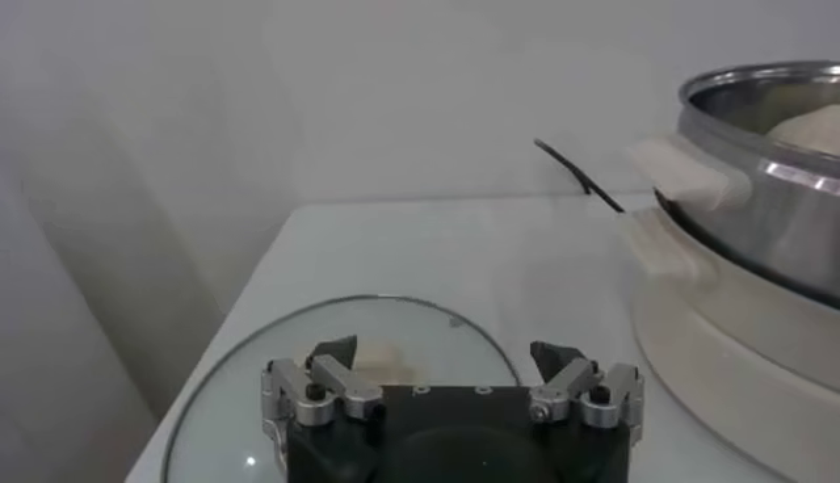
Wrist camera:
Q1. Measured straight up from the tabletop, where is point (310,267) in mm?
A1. 0 millimetres

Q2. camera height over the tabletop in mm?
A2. 312 millimetres

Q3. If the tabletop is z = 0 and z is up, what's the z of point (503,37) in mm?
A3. 226 millimetres

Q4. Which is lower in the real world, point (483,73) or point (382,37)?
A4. Point (483,73)

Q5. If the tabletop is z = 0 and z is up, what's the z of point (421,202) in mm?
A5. 0 millimetres

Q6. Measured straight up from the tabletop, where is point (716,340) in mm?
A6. 82 millimetres

